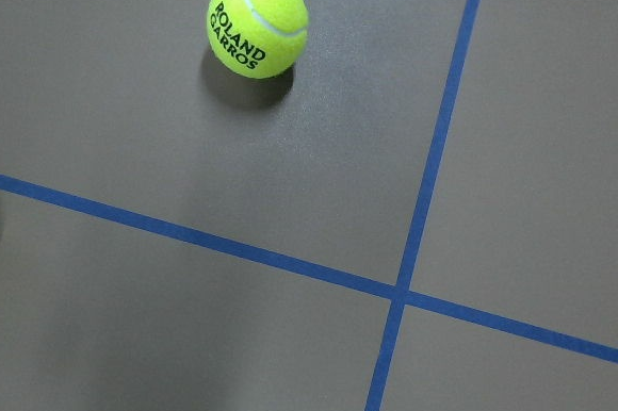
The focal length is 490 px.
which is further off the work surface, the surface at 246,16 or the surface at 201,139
Of the surface at 246,16 and the surface at 201,139, the surface at 246,16 is higher.
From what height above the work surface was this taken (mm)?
The camera is 350mm above the work surface.
